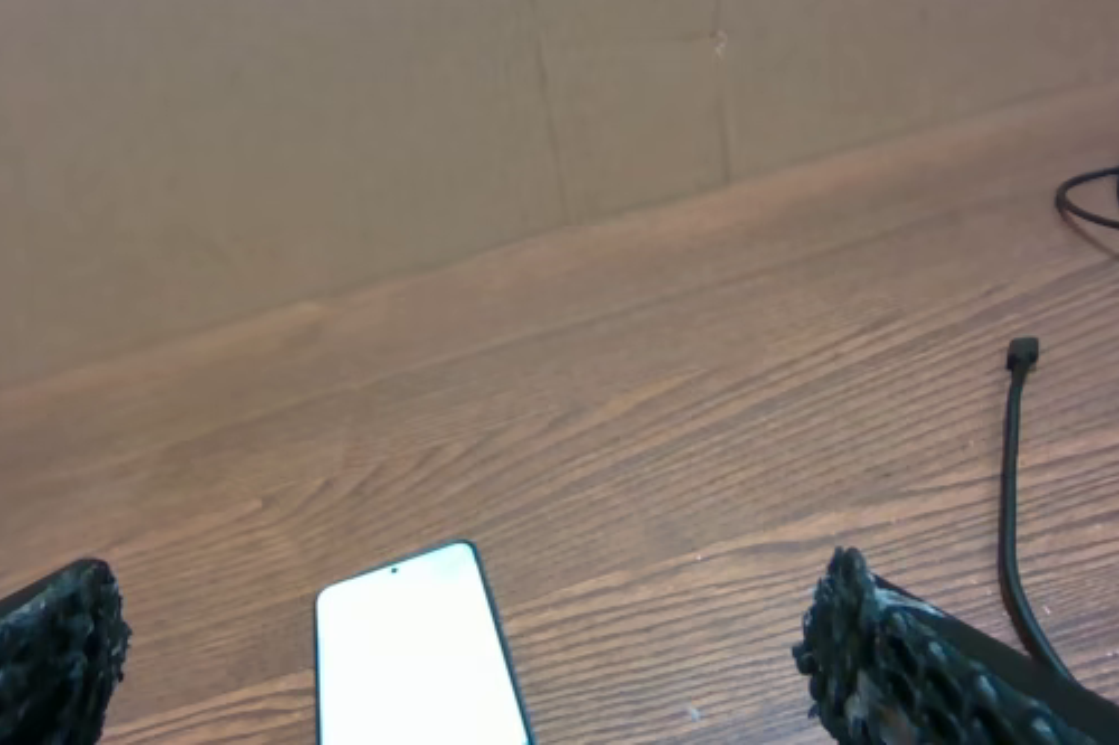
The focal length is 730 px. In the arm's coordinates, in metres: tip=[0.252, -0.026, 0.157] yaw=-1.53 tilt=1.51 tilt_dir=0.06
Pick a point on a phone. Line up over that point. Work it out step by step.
Phone: pixel (415, 658)
Spot straight below the gripper: below the picture
Offset right in the picture ≈ -0.058 m
Offset up in the picture ≈ 0.116 m
Picture right, in the arm's axes = (cos(yaw), sin(yaw)) = (cos(-1.53), sin(-1.53)) = (0.041, -0.999)
Picture up, in the arm's axes = (-sin(yaw), cos(yaw)) = (0.999, 0.041)
Move = offset right · picture right + offset up · picture up = -0.058 · (0.041, -0.999) + 0.116 · (0.999, 0.041) = (0.114, 0.063) m
New position = tip + move = (0.252, -0.026) + (0.114, 0.063) = (0.366, 0.037) m
Length of the move = √(0.114² + 0.063²) = 0.130 m
Already lined up (within 0.02 m)? 0.130 ≥ 0.02, so no
